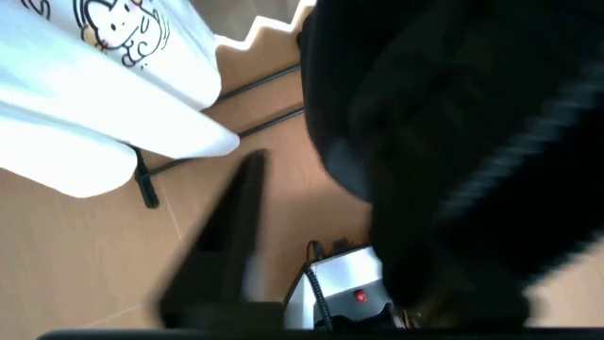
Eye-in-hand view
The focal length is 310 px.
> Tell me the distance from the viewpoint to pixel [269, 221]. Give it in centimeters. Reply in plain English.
Close to 110.0 cm.
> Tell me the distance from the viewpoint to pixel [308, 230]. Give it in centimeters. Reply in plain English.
Close to 108.7 cm.
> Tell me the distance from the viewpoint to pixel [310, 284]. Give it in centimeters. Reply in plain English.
Close to 82.8 cm.
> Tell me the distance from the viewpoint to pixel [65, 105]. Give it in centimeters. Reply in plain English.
Close to 32.1 cm.
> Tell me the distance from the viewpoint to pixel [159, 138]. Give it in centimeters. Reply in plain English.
Close to 50.2 cm.
